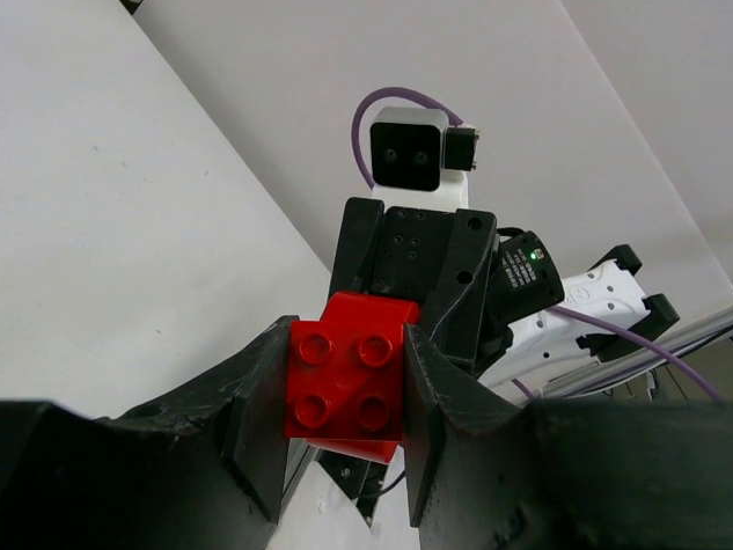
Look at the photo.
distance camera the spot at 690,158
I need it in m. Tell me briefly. Depth: 0.688 metres.
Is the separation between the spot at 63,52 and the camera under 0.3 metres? no
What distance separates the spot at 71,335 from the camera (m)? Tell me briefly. The depth is 0.411 metres.
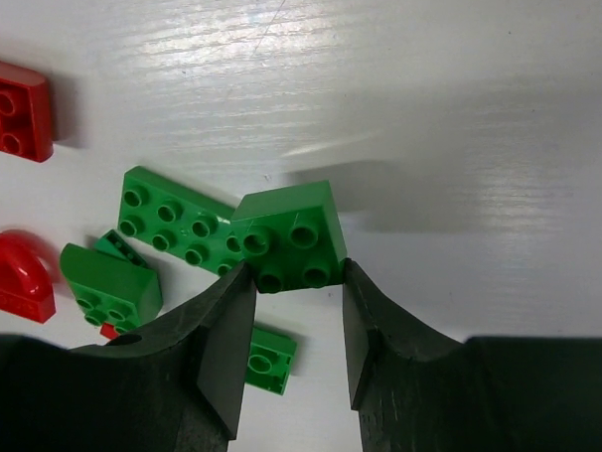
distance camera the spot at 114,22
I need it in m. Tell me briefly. Depth: 0.145 metres.
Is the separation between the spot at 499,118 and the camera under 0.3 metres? yes
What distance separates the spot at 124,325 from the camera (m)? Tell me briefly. The depth is 0.190 metres.
